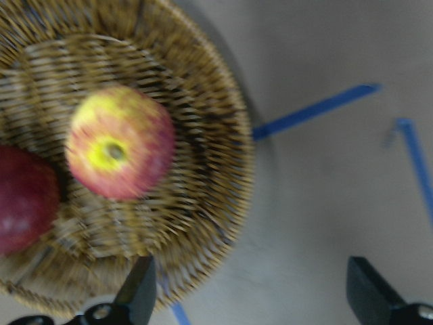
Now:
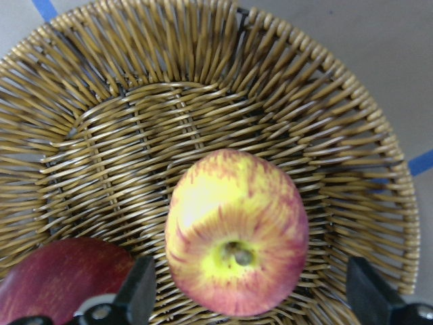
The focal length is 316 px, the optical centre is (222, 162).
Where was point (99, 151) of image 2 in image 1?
[36, 82]
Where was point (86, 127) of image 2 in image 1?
[27, 61]
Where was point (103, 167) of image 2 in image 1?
[39, 96]
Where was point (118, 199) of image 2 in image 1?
[48, 123]
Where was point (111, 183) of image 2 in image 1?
[44, 110]
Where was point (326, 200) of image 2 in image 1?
[205, 141]
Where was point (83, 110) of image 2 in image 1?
[25, 46]
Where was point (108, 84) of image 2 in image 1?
[46, 28]
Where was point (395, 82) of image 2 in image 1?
[260, 59]
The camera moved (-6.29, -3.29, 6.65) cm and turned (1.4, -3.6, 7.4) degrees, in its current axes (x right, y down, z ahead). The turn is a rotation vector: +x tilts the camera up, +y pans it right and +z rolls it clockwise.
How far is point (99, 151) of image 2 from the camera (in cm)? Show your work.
Same point in image 1: (36, 82)
Lens distortion: small
With the camera's turn undone = (36, 82) rotated by (-1.4, 3.6, -7.4) degrees = (55, 115)
Parallax in x = 55 - 99 = -44 px
Pixels from centre = 55 - 222 = -167 px
Depth = (focal length * move right - pixels from centre * move ahead) / parallax = (316 * (-6.29) - (-167) * 6.65) / (-44) = (-1987.64 - (-1110.55)) / (-44) = -877.09 / (-44) = 19.9 cm
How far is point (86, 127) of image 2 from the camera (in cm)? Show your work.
Same point in image 1: (27, 61)
Lens distortion: small
With the camera's turn undone = (27, 61) rotated by (-1.4, 3.6, -7.4) degrees = (44, 96)
Parallax in x = 44 - 86 = -42 px
Pixels from centre = 44 - 222 = -178 px
Depth = (focal length * move right - pixels from centre * move ahead) / parallax = (316 * (-6.29) - (-178) * 6.65) / (-42) = (-1987.64 - (-1183.7)) / (-42) = -803.94 / (-42) = 19.1 cm
